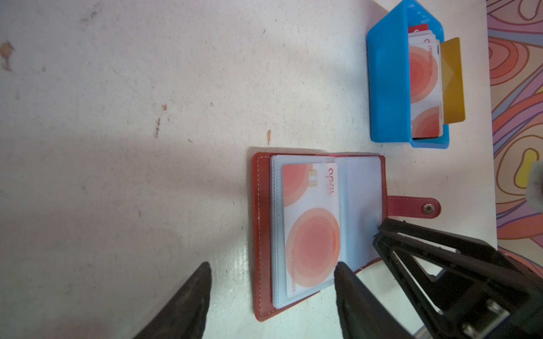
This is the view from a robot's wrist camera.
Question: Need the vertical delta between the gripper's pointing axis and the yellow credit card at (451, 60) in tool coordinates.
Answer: Up by 9.2 centimeters

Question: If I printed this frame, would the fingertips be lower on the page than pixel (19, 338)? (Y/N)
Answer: N

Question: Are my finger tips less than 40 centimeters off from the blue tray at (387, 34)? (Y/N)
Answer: Y

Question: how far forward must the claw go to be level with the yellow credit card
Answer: 16.6 centimeters

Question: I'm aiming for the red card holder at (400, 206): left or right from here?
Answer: Right

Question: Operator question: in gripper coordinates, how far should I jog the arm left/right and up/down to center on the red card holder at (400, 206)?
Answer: Right by 14.0 centimeters, down by 4.1 centimeters

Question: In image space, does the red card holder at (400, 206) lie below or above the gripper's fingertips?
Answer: Above

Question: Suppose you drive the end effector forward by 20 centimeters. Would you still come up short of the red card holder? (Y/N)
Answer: N

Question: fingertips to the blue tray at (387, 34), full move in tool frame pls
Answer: Right by 11.1 centimeters, up by 11.2 centimeters, forward by 15.1 centimeters

